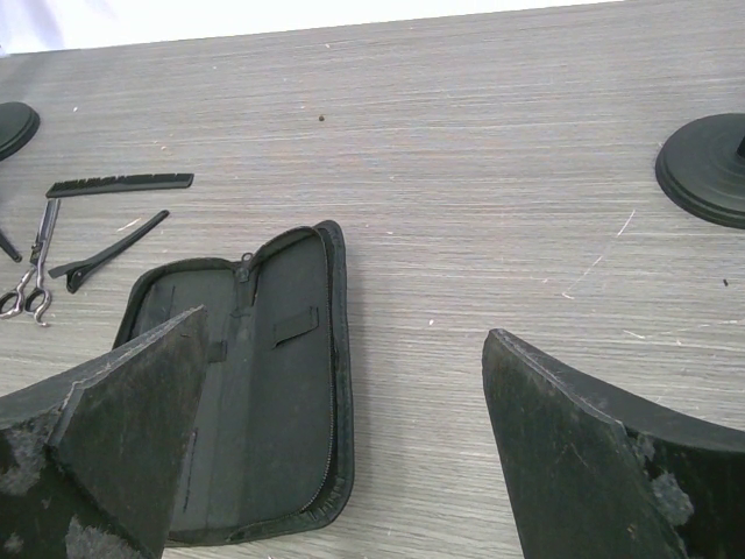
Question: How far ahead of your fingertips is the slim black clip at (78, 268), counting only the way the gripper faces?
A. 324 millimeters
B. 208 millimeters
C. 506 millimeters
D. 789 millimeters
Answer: B.

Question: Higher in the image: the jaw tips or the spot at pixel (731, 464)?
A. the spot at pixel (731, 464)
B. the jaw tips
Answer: B.

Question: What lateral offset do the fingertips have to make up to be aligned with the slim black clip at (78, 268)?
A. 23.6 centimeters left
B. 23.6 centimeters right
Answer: A.

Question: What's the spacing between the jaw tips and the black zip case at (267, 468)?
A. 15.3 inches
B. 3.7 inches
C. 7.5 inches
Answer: C.

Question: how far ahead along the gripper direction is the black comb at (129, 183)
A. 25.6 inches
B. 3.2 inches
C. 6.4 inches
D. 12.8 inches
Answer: D.

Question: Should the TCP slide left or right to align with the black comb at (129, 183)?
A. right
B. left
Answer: B.

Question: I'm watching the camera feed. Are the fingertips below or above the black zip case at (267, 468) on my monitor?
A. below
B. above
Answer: B.

